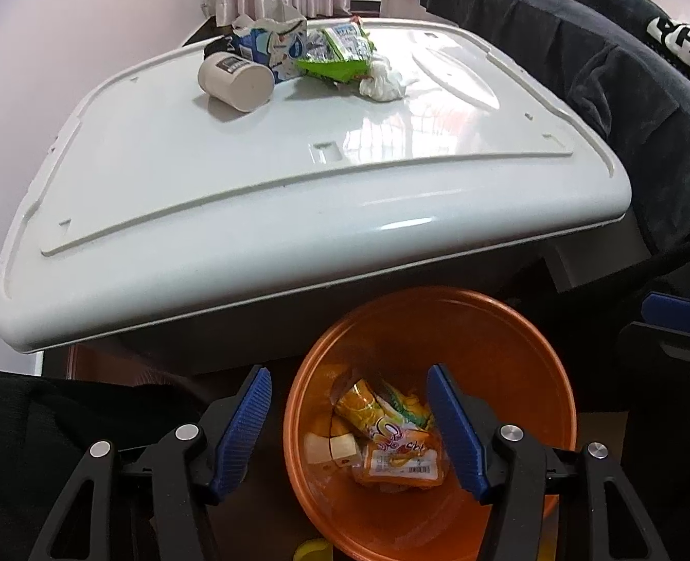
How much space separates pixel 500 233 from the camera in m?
0.190

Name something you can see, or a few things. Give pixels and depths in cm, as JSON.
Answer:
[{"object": "orange bin", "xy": [544, 371], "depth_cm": 23.3}, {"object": "torn carton", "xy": [271, 37], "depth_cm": 22.6}, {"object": "paper cup", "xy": [235, 80], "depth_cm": 21.5}, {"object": "crumpled tissue", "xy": [381, 80], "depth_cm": 24.5}, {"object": "small wooden block", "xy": [341, 446], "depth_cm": 39.1}, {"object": "green wrapper", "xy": [338, 57], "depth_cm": 23.5}]

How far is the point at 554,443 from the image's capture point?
207mm

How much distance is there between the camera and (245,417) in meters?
0.087

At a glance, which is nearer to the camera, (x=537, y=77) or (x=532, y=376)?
(x=532, y=376)

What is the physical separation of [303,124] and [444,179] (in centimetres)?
12.0

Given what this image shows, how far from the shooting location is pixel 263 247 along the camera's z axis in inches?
6.68

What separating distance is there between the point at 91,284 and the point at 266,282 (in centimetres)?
12.2

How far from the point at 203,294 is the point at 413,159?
0.163 m

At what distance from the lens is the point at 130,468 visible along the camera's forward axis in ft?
0.189

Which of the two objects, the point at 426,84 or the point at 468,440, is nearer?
the point at 468,440

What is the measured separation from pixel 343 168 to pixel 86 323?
0.199 metres

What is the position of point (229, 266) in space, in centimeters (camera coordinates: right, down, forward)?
(-6.3, -0.8, 16.4)

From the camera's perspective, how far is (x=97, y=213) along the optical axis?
18.8cm

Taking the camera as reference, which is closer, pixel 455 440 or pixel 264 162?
pixel 455 440

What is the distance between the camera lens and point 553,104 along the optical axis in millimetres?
283

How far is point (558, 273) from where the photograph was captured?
0.440m

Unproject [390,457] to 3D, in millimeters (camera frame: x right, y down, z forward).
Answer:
(62, 242, 385)
